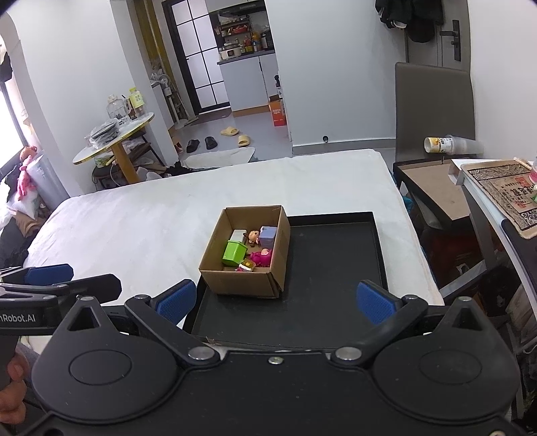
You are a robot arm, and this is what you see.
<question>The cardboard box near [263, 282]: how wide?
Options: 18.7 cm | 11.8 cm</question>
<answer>18.7 cm</answer>
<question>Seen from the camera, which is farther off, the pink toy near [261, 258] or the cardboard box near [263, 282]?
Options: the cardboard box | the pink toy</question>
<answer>the pink toy</answer>
